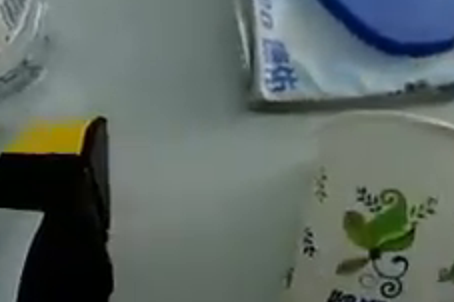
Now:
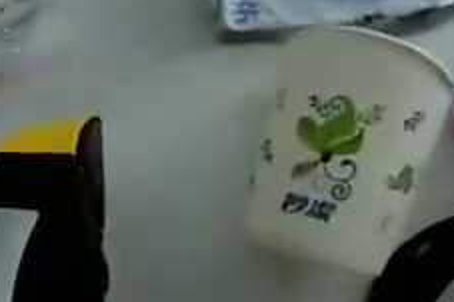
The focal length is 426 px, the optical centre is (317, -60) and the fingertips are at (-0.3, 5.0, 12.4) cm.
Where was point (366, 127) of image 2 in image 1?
[418, 220]
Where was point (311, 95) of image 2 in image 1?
[359, 187]
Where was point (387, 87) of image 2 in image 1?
[438, 175]
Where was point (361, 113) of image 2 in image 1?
[413, 206]
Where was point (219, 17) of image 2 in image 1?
[253, 84]
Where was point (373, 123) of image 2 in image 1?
[425, 216]
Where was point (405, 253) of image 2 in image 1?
out of view
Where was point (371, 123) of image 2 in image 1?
[423, 216]
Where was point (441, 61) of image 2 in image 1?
out of view
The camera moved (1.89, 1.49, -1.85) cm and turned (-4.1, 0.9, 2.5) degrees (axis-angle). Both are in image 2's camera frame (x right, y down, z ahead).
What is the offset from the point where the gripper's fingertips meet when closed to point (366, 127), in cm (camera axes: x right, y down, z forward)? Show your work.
Same point in image 1: (418, 220)
Lens distortion: too large to triangulate
Depth by eye ~ 12.9 cm
Right of the camera ~ 1.6 cm
Down from the camera ~ 6.1 cm
From the fingertips = (right, down, depth) - fingertips = (1.6, 6.1, 12.9) - (-0.3, 5.0, 12.4) = (1.9, 1.1, 0.5) cm
Would the fingertips close on that exact spot? maybe
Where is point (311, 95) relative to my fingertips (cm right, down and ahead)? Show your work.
Same point in image 1: (359, 187)
Lens distortion: too large to triangulate
Depth by eye ~ 13.6 cm
Right of the camera ~ -0.2 cm
Down from the camera ~ 5.2 cm
From the fingertips = (right, down, depth) - fingertips = (-0.2, 5.2, 13.6) - (-0.3, 5.0, 12.4) = (0.1, 0.2, 1.2) cm
Would the fingertips close on that exact spot? maybe
